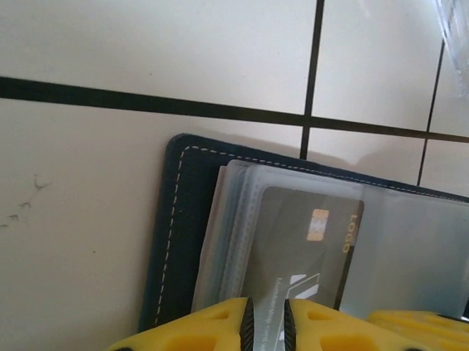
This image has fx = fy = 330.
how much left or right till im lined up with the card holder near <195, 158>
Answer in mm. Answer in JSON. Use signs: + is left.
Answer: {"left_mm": 20}
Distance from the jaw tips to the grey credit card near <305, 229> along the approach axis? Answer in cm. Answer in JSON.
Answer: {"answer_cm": 2.3}
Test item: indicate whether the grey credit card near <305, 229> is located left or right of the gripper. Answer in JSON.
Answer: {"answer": "right"}
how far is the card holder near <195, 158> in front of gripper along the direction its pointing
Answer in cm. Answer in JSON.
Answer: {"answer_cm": 1.2}
